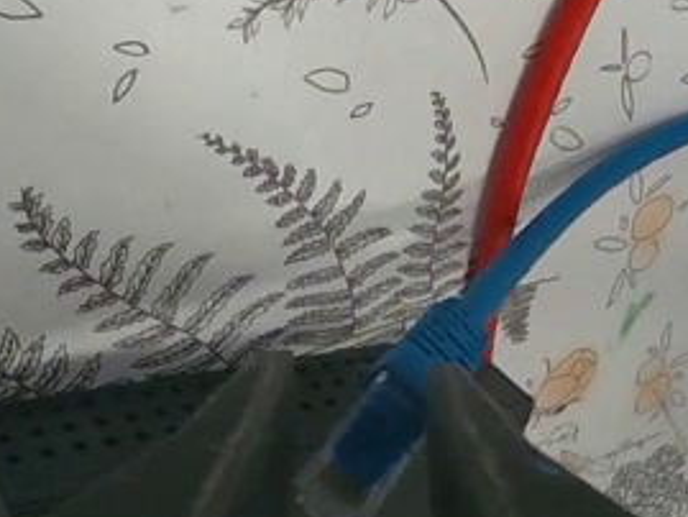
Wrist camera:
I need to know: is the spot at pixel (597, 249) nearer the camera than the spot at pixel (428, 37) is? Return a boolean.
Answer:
false
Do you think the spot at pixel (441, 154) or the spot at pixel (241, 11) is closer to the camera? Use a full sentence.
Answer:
The spot at pixel (441, 154) and the spot at pixel (241, 11) differ in depth, and the closer of them is the spot at pixel (241, 11).
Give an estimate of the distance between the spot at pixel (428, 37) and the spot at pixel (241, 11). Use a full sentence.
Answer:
distance from the spot at pixel (428, 37) to the spot at pixel (241, 11) is roughly 36 millimetres
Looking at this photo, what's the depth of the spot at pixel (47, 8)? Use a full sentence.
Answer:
As far as I can tell, the spot at pixel (47, 8) is 132 millimetres from the camera.
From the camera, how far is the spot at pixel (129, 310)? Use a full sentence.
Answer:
The distance from the camera to the spot at pixel (129, 310) is 162 millimetres.
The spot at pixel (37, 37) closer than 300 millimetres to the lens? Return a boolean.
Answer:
true
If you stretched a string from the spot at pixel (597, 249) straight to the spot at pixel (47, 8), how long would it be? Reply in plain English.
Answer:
Straight-line distance, the spot at pixel (597, 249) to the spot at pixel (47, 8): 134 millimetres.
